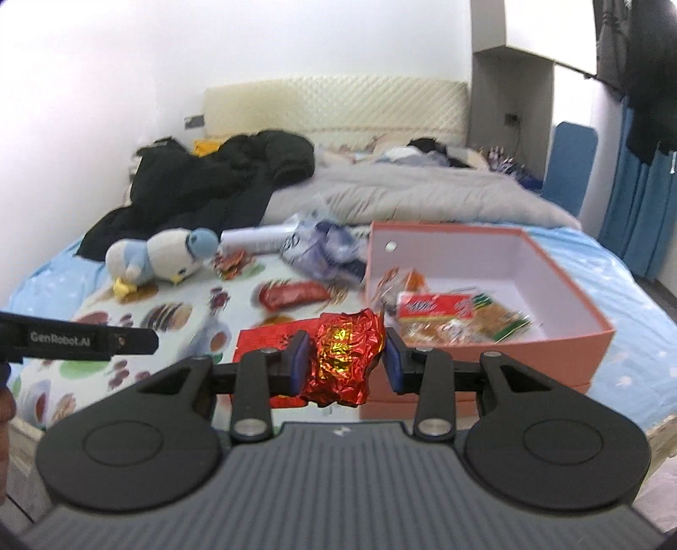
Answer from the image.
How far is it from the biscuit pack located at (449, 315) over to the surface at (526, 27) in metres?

1.84 metres

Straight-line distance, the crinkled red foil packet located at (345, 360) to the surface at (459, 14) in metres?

2.41 metres

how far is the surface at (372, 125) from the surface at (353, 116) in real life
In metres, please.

0.13 metres

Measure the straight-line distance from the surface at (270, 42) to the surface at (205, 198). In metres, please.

1.62 metres

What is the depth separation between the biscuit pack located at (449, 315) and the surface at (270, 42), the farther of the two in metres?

1.31 metres

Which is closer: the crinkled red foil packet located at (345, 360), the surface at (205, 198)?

the crinkled red foil packet located at (345, 360)

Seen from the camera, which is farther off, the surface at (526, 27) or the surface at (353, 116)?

the surface at (353, 116)

